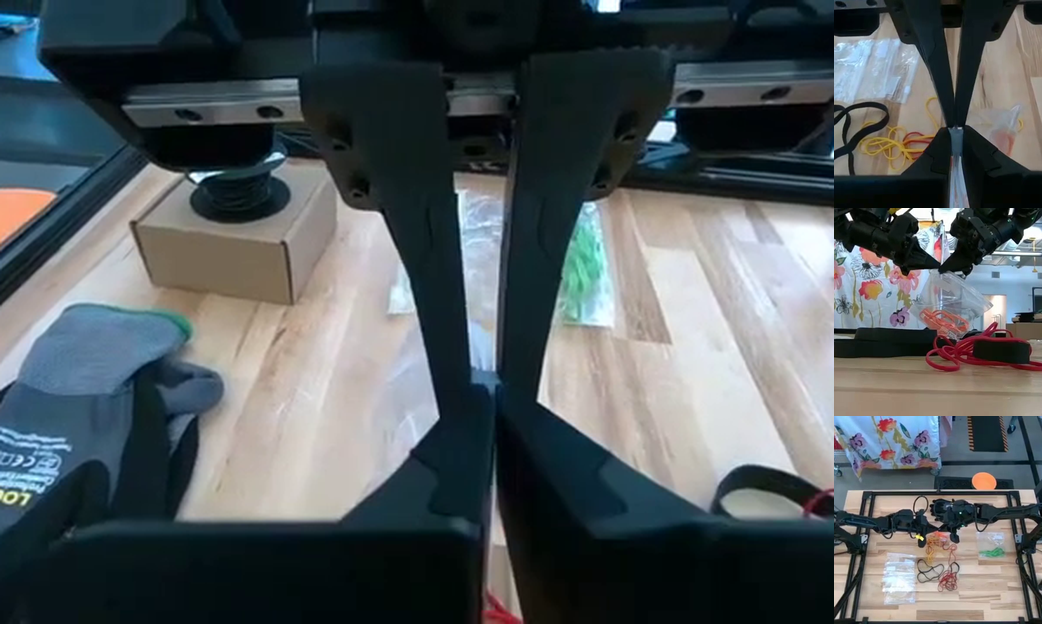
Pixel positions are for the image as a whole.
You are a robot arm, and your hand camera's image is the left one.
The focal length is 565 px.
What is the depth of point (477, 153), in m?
0.157
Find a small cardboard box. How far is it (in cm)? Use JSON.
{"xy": [233, 235], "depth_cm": 35.8}
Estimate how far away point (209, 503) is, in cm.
27.2
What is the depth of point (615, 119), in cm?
11.5
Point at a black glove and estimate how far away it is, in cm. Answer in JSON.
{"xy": [58, 435], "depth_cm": 28.0}
